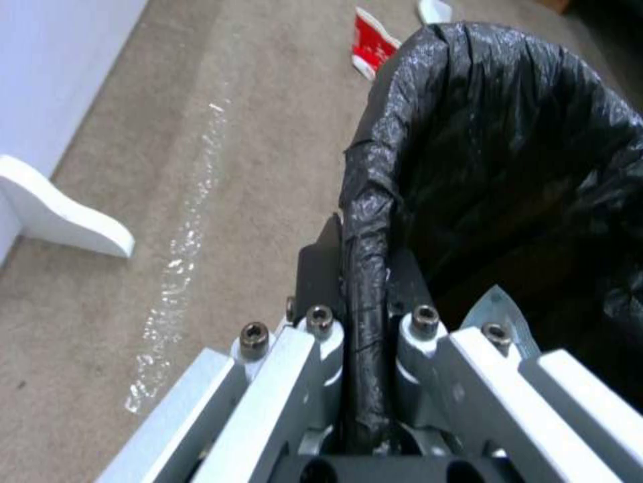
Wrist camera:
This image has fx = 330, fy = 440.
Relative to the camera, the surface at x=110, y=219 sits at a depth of 18 in.
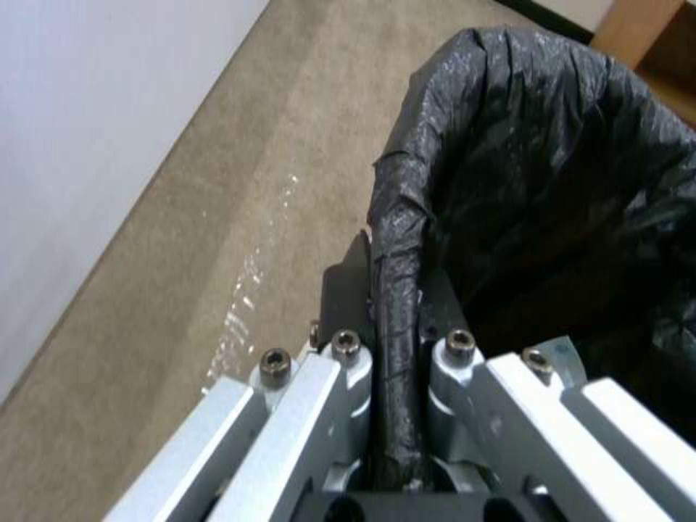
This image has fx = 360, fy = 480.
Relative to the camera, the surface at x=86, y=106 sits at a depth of 16 in.
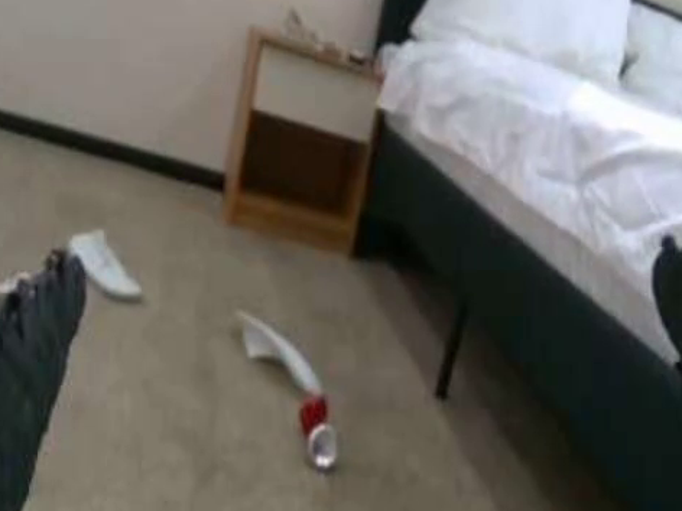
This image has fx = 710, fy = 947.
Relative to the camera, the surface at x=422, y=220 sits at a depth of 71 in.
